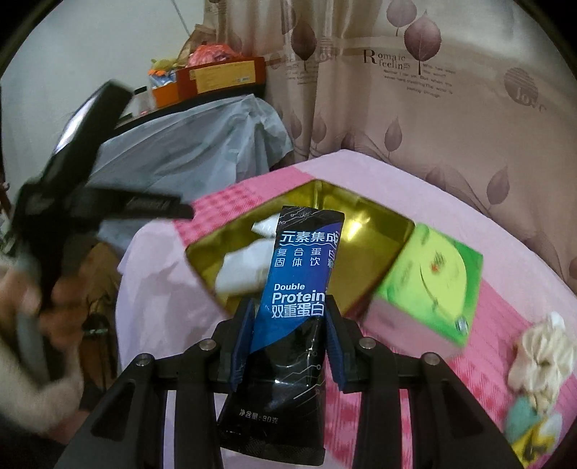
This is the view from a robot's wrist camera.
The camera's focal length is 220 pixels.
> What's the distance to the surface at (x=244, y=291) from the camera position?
Around 8.5 inches
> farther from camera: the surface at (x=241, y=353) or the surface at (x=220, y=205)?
The surface at (x=220, y=205)
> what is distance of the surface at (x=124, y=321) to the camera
Around 8.4 inches
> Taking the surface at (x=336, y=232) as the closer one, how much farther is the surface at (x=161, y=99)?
Around 23.0 inches
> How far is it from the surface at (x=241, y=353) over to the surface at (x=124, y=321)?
Around 9.3 inches
